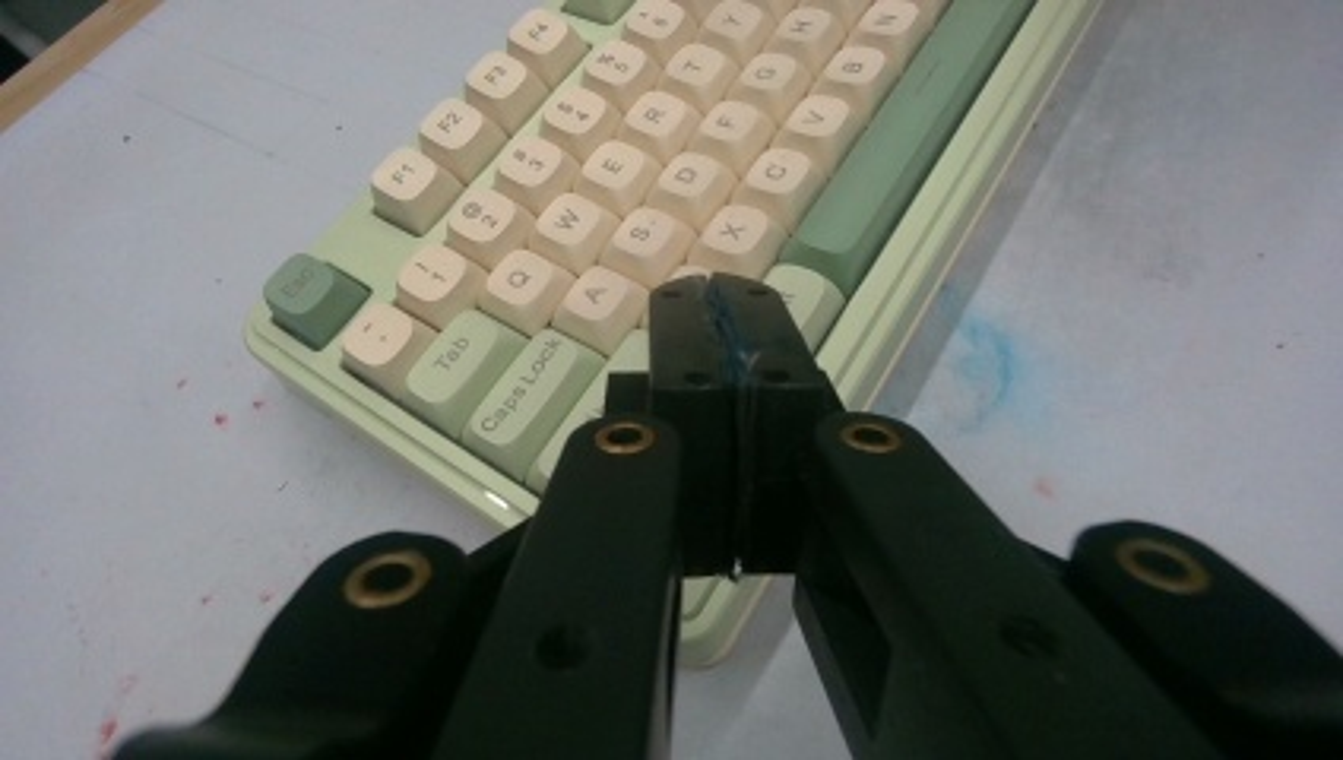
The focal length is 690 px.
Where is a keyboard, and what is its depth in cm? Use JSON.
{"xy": [771, 140], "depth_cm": 16.9}
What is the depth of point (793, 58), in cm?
17.6
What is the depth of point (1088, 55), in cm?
19.4
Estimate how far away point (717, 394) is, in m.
0.084
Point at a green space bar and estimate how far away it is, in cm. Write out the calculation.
Location: (859, 204)
Edges: (878, 112), (939, 152)
Size in the image = sqrt((939 - 878)^2 + (152 - 112)^2) = 73 px
Actual size ≈ 1.7 cm
Distance = focal length * actual size / size in the image = 690 * 1.7 / 73 = 16.1 cm
